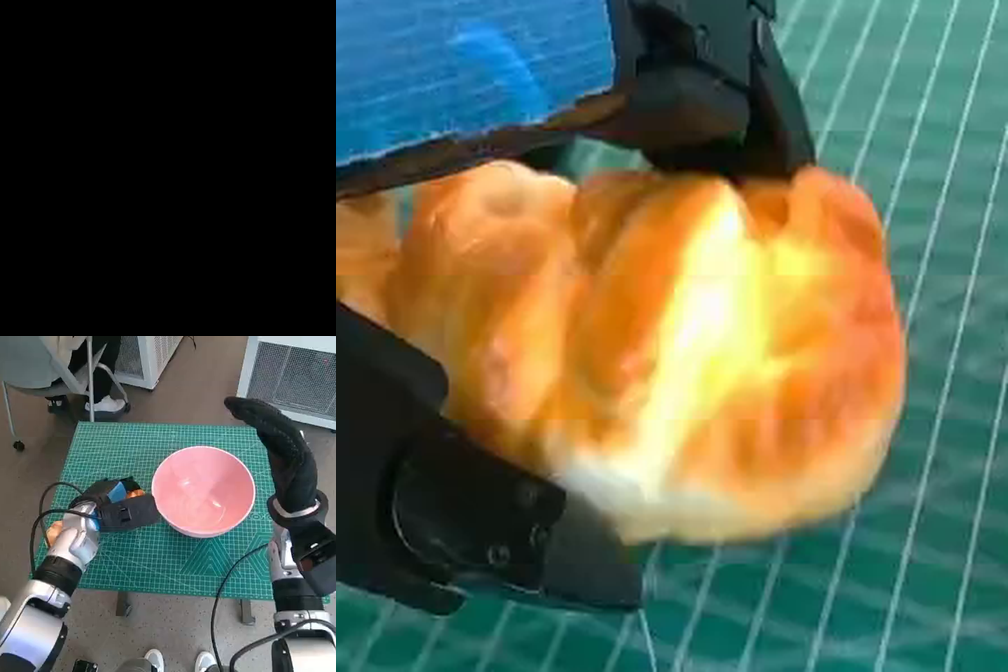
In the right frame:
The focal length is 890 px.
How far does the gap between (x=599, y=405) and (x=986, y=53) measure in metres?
0.16

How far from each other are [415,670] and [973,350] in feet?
0.37

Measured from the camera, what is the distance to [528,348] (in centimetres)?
11.7

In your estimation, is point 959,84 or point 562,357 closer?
point 562,357

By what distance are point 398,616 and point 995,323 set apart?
0.12m

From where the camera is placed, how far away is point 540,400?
0.380ft

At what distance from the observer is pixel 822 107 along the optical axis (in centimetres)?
21.1

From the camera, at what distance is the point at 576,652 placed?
138 mm

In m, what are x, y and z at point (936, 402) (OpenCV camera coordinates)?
(0.048, 0.012, 0.162)

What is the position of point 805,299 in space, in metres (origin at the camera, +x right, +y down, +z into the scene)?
(0.019, -0.005, 0.127)

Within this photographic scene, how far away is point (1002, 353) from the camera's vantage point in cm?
16.8

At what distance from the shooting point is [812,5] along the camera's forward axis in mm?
234

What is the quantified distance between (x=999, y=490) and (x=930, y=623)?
2.7 centimetres

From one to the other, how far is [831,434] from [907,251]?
7.6 centimetres

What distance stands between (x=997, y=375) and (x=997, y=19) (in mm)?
109

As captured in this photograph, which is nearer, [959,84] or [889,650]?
[889,650]

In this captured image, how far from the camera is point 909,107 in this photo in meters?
0.21

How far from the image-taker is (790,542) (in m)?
0.15

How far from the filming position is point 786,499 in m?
0.12

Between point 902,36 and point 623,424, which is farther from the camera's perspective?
point 902,36

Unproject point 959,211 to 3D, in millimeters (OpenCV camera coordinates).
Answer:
(60, -26, 189)
